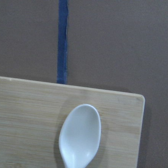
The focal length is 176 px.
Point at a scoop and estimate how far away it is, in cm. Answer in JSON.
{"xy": [80, 134], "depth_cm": 15.1}
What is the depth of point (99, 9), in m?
0.177
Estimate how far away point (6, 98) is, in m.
0.165
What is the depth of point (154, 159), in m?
0.175
